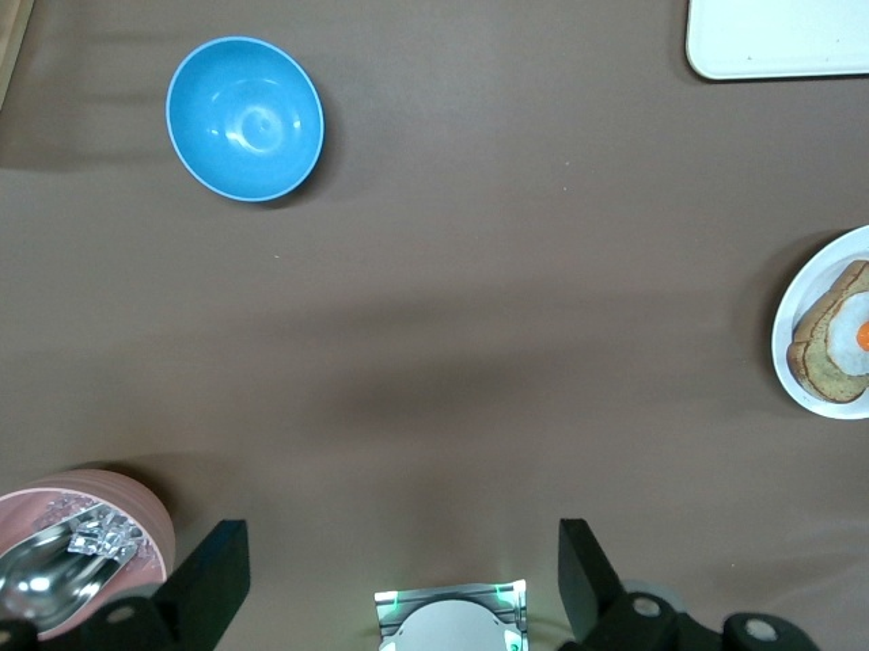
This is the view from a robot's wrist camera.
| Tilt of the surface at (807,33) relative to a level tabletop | 1 degree |
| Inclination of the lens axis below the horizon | 74 degrees |
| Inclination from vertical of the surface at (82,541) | 70 degrees |
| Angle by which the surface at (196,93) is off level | 49 degrees |
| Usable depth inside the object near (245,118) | 3.8cm |
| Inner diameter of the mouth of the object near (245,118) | 12.7cm |
